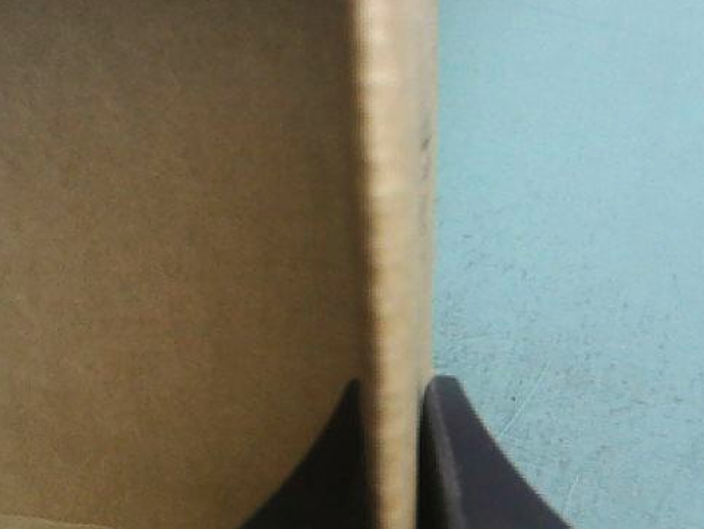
From the camera, how far is pixel x=340, y=355? Reply in plain English.
=> Along the camera's viewing axis, pixel x=340, y=355 is 172 mm out.
If you measured from the camera, would pixel x=633, y=132 or pixel x=10, y=139 be closer? Reply in plain English.
=> Checking pixel x=633, y=132 against pixel x=10, y=139, the one with less depth is pixel x=10, y=139.
pixel x=502, y=340 further than 700 mm from cam
=> Nope
Please identify which of pixel x=230, y=476 and pixel x=638, y=415 is nearest the camera. Reply in plain English.
=> Checking pixel x=230, y=476 against pixel x=638, y=415, the one with less depth is pixel x=230, y=476.
how far apart pixel x=10, y=139 and pixel x=22, y=91
Reply in plain English.
=> Going straight from pixel x=10, y=139 to pixel x=22, y=91 covers 11 mm.
Is pixel x=22, y=91 at less than 200 mm from the camera?
=> Yep
